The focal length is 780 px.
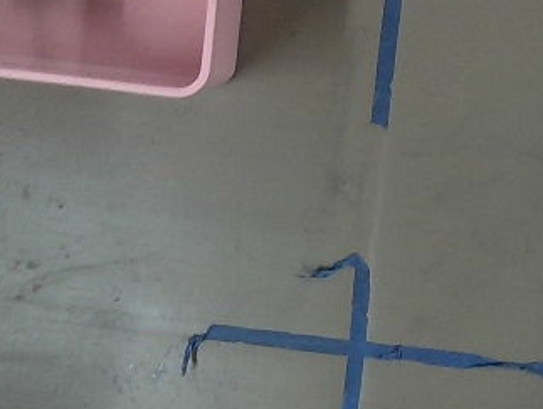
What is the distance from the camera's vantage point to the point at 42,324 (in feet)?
1.625

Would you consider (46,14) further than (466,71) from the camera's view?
Yes

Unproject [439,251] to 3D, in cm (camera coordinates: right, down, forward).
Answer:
(9.9, 2.8, 45.4)

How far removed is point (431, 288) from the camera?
0.457 m

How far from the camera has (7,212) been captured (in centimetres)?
49.1

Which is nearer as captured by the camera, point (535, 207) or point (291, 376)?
point (535, 207)

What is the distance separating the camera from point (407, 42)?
0.444 meters

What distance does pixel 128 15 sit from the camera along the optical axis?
465mm

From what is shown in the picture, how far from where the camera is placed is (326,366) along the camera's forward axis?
47.1 centimetres

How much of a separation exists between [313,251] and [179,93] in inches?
5.77

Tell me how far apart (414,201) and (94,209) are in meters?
0.191

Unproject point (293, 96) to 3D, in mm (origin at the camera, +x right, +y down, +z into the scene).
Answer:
(13, -63, 457)

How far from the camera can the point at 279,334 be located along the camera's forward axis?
0.474m

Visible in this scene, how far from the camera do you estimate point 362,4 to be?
446mm

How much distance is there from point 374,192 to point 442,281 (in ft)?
0.219

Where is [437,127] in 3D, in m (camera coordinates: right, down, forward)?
(0.096, -0.045, 0.446)

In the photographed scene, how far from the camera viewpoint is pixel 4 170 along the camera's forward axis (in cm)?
48.9

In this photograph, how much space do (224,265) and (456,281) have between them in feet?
0.454

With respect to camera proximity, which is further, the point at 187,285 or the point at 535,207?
the point at 187,285

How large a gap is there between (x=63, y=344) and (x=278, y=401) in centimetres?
13.6

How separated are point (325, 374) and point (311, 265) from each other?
0.067 m
